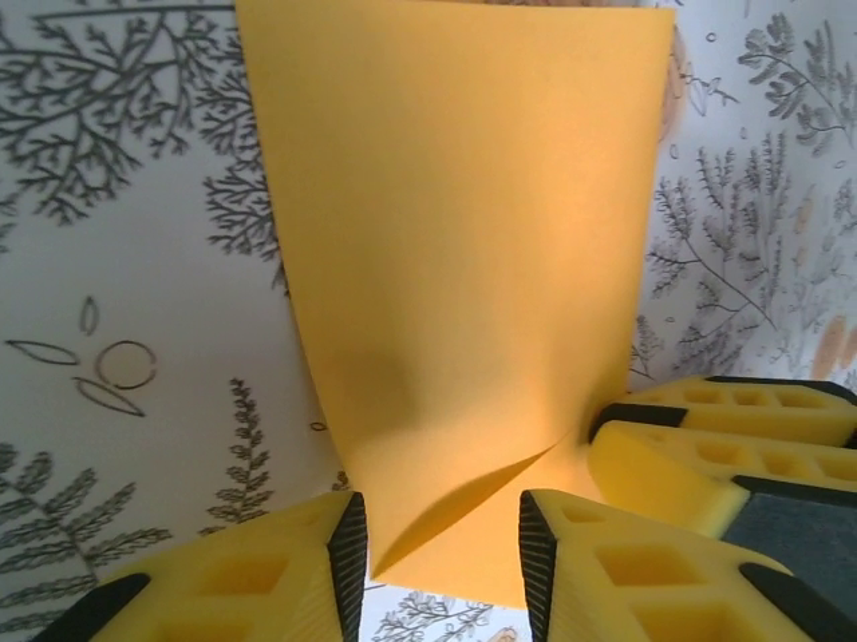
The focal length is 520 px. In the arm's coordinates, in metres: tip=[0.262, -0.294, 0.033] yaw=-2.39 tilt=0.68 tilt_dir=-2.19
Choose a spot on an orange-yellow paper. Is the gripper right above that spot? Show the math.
Orange-yellow paper: pixel (459, 150)
Where the gripper would land: (392, 470)
Offset right in the image ≈ 0.016 m
Offset up in the image ≈ 0.061 m
Image right, in the arm's axes = (cos(yaw), sin(yaw)) = (cos(-2.39), sin(-2.39)) = (-0.731, -0.683)
Image up, in the arm's axes = (-sin(yaw), cos(yaw)) = (0.683, -0.731)
Move = offset right × image right + offset up × image up = 0.016 × (-0.731, -0.683) + 0.061 × (0.683, -0.731) = (0.030, -0.056) m
Goal = tip + move = (0.262, -0.294) + (0.030, -0.056) = (0.292, -0.350) m
Length of the move = √(0.030² + (-0.056)²) = 0.064 m
Lined up (within 0.02 m)? 0.064 ≥ 0.02, so no
